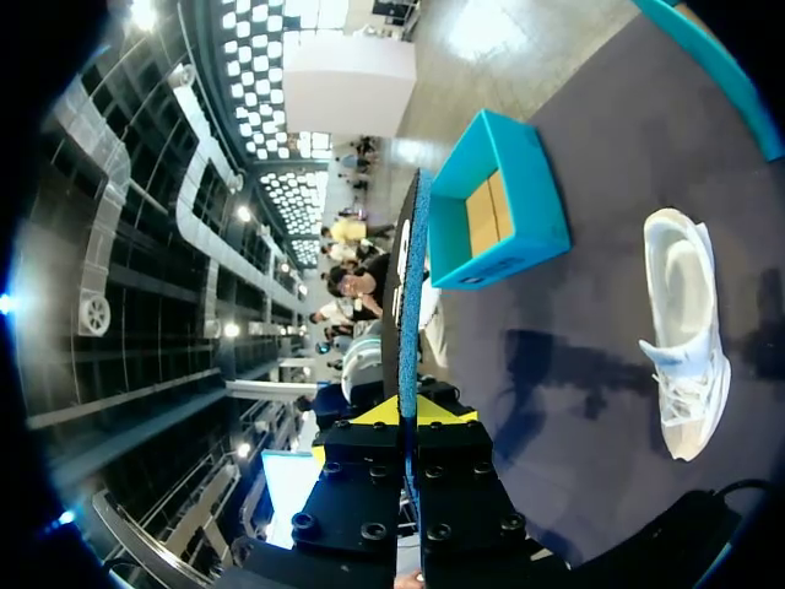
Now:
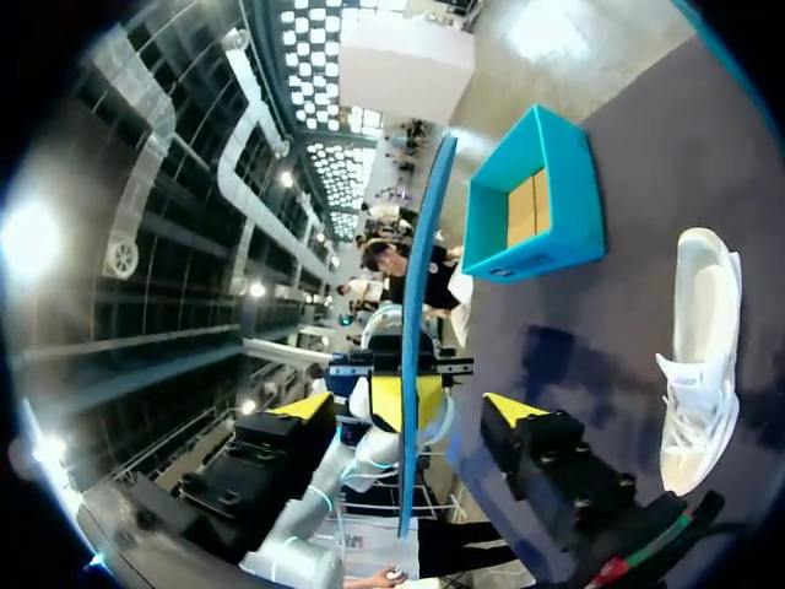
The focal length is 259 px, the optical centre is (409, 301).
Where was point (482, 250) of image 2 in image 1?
[448, 261]
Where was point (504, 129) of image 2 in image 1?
[452, 134]
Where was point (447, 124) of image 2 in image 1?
[394, 136]
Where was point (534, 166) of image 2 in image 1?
[487, 169]
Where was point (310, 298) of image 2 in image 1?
[285, 330]
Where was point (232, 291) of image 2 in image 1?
[207, 334]
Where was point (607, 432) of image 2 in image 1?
[602, 421]
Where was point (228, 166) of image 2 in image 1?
[186, 207]
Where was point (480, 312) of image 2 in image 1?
[455, 322]
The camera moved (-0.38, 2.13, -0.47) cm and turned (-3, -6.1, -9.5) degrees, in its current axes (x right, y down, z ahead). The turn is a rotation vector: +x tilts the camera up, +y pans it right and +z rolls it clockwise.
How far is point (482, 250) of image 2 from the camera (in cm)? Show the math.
Same point in image 1: (448, 261)
Lens distortion: small
Corrected for the turn = (448, 261) rotated by (3, 6.1, 9.5) degrees = (485, 256)
Parallax in y = 256 - 250 = 6 px, too small to triangulate
Depth ~ 69.4 cm
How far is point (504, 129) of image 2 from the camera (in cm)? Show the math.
Same point in image 1: (452, 134)
Lens distortion: too large to triangulate
Depth ~ 239.6 cm
